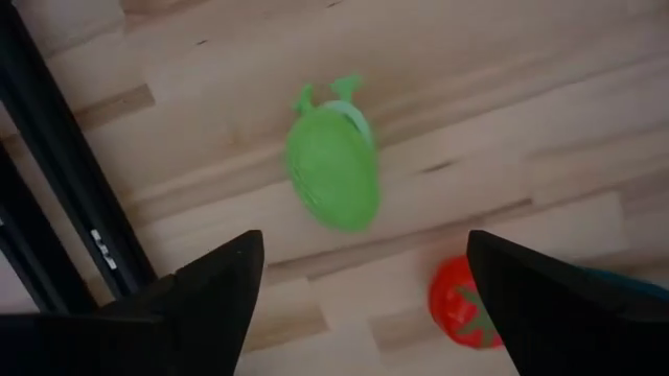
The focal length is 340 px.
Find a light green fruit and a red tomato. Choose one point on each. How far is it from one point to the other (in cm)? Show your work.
Light green fruit: pixel (332, 172), depth ≈ 17.7 cm
Red tomato: pixel (465, 304), depth ≈ 18.5 cm
Gap across the image ≈ 10.2 cm
Depth gap = 18.5 - 17.7 = 0.8 cm
Total distance = √(gap across the image² + depth gap²) = √(10.2² + 0.8²) = 10.2 cm
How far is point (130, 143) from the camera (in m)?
0.22
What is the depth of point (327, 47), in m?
0.20
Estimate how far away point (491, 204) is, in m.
0.22
